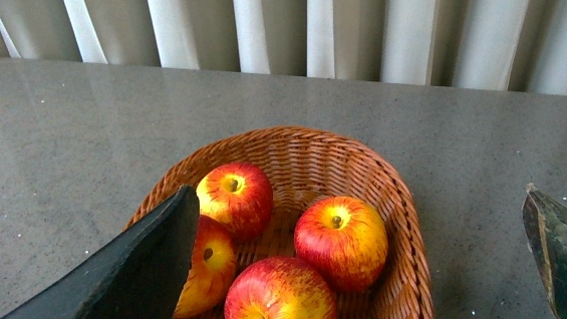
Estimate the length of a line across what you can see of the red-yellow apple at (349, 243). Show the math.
Actual size ≈ 7.2 cm
Edge pixels: (308, 208), (381, 271)
Size in pixels = √((381 − 308)² + (271 − 208)²) = 96 px
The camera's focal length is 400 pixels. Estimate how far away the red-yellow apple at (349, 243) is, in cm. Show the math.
Depth = focal length × actual size ÷ size in pixels = 400 × 7.2 ÷ 96 = 30.0 cm
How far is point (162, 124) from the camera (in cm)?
57.2
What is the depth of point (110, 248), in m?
0.07
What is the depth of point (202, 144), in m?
0.53
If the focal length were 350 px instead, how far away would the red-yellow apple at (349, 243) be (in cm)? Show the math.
Depth = focal length × actual size ÷ size in pixels = 350 × 7.2 ÷ 96 = 26.2 cm
